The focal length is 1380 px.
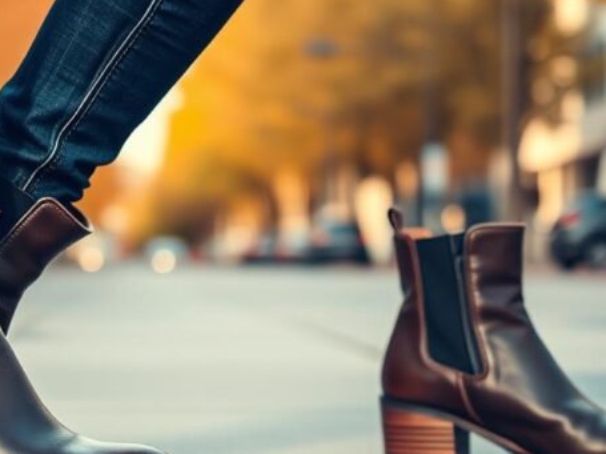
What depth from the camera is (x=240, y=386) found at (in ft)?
13.1

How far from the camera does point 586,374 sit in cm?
455

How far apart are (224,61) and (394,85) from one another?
801 cm

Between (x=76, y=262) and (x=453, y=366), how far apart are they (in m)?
44.3

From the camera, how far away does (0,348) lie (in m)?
1.85

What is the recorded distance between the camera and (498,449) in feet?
8.97

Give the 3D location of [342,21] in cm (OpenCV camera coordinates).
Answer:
(99, -515, 3478)

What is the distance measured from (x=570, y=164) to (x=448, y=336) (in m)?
44.4

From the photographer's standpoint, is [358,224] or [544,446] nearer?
[544,446]

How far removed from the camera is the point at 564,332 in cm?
721

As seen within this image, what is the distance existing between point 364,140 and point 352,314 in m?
29.0

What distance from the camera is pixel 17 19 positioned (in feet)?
80.4

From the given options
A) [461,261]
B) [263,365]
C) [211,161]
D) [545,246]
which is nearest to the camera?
[461,261]

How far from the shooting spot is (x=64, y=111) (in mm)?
1917

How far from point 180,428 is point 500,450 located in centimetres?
68

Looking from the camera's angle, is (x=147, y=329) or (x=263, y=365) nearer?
(x=263, y=365)

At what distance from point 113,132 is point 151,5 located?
0.19m

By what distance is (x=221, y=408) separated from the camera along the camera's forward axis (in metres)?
3.37

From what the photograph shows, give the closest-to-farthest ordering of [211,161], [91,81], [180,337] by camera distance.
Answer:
[91,81], [180,337], [211,161]

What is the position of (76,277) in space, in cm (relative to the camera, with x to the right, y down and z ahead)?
(-393, 88, 2371)

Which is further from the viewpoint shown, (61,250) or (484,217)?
(484,217)

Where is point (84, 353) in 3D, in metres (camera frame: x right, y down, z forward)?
(-0.85, 0.49, 5.33)

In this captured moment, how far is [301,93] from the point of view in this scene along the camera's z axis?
3646 centimetres
